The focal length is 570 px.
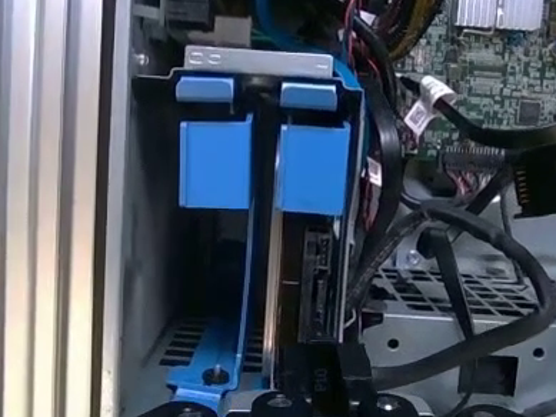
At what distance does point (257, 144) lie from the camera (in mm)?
177

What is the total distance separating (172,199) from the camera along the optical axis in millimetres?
235

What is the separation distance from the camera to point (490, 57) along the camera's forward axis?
0.295 metres

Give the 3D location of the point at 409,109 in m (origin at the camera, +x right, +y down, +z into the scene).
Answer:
(0.054, -0.041, 0.230)

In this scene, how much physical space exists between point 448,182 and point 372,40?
0.369ft

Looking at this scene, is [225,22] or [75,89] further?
[75,89]

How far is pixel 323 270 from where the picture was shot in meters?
0.178

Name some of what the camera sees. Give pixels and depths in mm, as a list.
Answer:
- flat black plug [546,180]: 112 mm
- disk [299,272]: 179 mm

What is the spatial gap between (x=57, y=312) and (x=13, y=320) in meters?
0.027

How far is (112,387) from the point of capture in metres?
0.167

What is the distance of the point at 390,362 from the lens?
0.775ft

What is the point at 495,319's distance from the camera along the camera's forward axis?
23.6 centimetres

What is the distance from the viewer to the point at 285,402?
0.119m

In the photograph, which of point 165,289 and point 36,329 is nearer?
point 165,289

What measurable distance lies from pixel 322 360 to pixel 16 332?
0.832ft

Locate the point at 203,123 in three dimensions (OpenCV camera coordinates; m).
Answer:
(-0.022, -0.025, 0.167)

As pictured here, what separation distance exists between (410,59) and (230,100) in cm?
16.4
